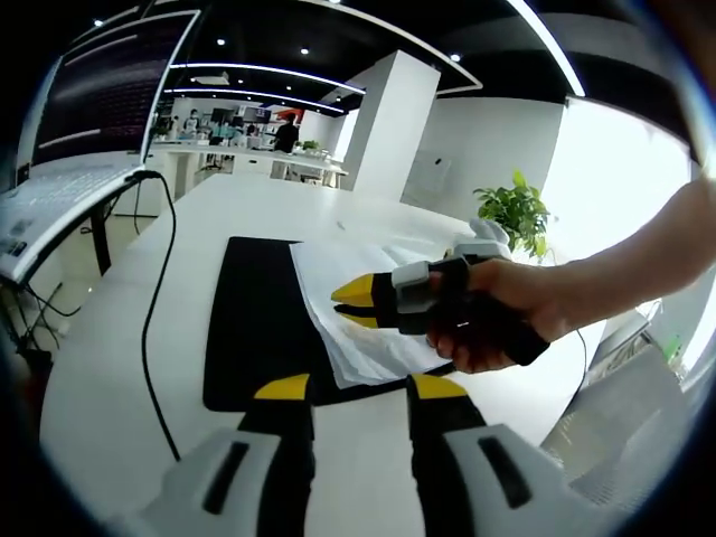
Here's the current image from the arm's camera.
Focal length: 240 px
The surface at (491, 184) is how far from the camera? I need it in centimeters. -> 257.3 cm.
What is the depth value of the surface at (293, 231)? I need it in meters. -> 0.474 m.
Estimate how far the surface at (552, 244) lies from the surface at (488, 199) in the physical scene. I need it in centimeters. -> 173.6 cm.
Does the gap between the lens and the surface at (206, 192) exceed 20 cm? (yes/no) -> Yes.
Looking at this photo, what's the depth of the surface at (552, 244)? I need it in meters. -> 1.886 m.
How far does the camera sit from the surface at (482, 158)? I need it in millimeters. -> 2674 mm.
